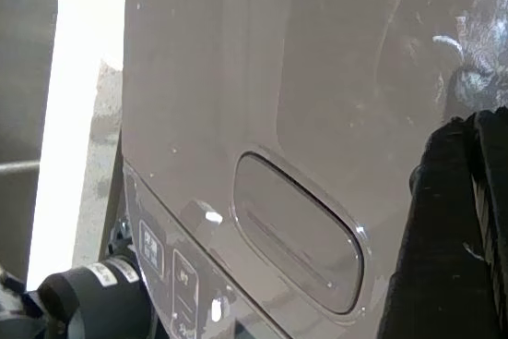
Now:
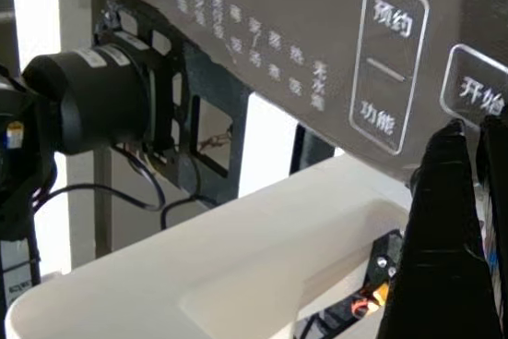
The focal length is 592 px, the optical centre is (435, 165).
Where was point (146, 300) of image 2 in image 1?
out of view
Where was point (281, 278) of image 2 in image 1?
out of view
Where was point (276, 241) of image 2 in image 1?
out of view
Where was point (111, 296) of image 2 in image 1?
out of view
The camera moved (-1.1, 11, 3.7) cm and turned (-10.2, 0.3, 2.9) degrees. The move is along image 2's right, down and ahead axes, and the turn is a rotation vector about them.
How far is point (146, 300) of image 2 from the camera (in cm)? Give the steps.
Same point in image 1: out of view, so can't triangulate
Estimated depth: about 26.1 cm
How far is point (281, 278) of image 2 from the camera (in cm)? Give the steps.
Same point in image 1: out of view, so can't triangulate
Estimated depth: about 32.4 cm
